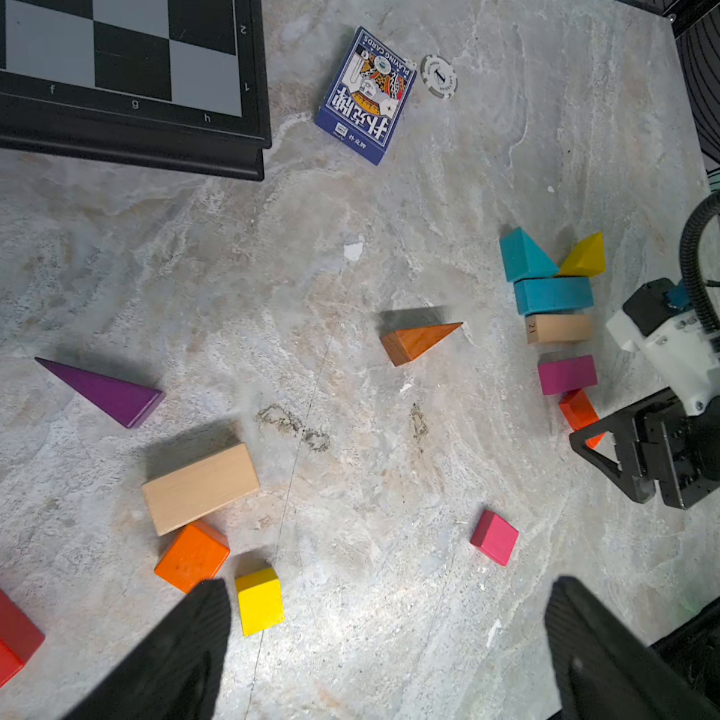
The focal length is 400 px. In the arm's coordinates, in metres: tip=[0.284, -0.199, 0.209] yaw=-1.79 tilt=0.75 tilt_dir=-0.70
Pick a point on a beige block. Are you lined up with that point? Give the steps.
Beige block: pixel (194, 491)
Where the gripper would land if lowered straight down: (268, 498)
Offset right in the image ≈ -0.045 m
Offset up in the image ≈ 0.009 m
Image right, in the arm's axes = (cos(yaw), sin(yaw)) = (cos(-1.79), sin(-1.79)) = (-0.217, -0.976)
Image up, in the arm's axes = (-sin(yaw), cos(yaw)) = (0.976, -0.217)
Move = offset right · image right + offset up · image up = -0.045 · (-0.217, -0.976) + 0.009 · (0.976, -0.217) = (0.019, 0.042) m
Goal = tip + move = (0.284, -0.199) + (0.019, 0.042) = (0.303, -0.157) m
Length of the move = √(0.019² + 0.042²) = 0.046 m
Lined up (within 0.02 m)? 0.046 ≥ 0.02, so no
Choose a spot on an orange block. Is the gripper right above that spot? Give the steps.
Orange block: pixel (194, 558)
Where the gripper would land if lowered straight down: (268, 498)
Offset right in the image ≈ -0.042 m
Offset up in the image ≈ -0.026 m
Image right, in the arm's axes = (cos(yaw), sin(yaw)) = (cos(-1.79), sin(-1.79)) = (-0.217, -0.976)
Image up, in the arm's axes = (-sin(yaw), cos(yaw)) = (0.976, -0.217)
Move = offset right · image right + offset up · image up = -0.042 · (-0.217, -0.976) + (-0.026) · (0.976, -0.217) = (-0.016, 0.047) m
Goal = tip + move = (0.284, -0.199) + (-0.016, 0.047) = (0.268, -0.152) m
Length of the move = √((-0.016)² + 0.047²) = 0.050 m
Lined up (within 0.02 m)? 0.050 ≥ 0.02, so no
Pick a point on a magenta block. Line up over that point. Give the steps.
Magenta block: pixel (130, 401)
Where the gripper would land if lowered straight down: (268, 498)
Offset right in the image ≈ -0.081 m
Offset up in the image ≈ 0.057 m
Image right, in the arm's axes = (cos(yaw), sin(yaw)) = (cos(-1.79), sin(-1.79)) = (-0.217, -0.976)
Image up, in the arm's axes = (-sin(yaw), cos(yaw)) = (0.976, -0.217)
Move = offset right · image right + offset up · image up = -0.081 · (-0.217, -0.976) + 0.057 · (0.976, -0.217) = (0.073, 0.067) m
Goal = tip + move = (0.284, -0.199) + (0.073, 0.067) = (0.357, -0.132) m
Length of the move = √(0.073² + 0.067²) = 0.099 m
Lined up to begin with (within 0.02 m)? 0.099 ≥ 0.02, so no
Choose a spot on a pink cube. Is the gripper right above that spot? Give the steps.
Pink cube: pixel (494, 536)
Where the gripper would land if lowered straight down: (268, 498)
Offset right in the image ≈ 0.179 m
Offset up in the image ≈ -0.034 m
Image right, in the arm's axes = (cos(yaw), sin(yaw)) = (cos(-1.79), sin(-1.79)) = (-0.217, -0.976)
Image up, in the arm's axes = (-sin(yaw), cos(yaw)) = (0.976, -0.217)
Move = offset right · image right + offset up · image up = 0.179 · (-0.217, -0.976) + (-0.034) · (0.976, -0.217) = (-0.072, -0.167) m
Goal = tip + move = (0.284, -0.199) + (-0.072, -0.167) = (0.212, -0.366) m
Length of the move = √((-0.072)² + (-0.167)²) = 0.182 m
Lined up (within 0.02 m)? 0.182 ≥ 0.02, so no
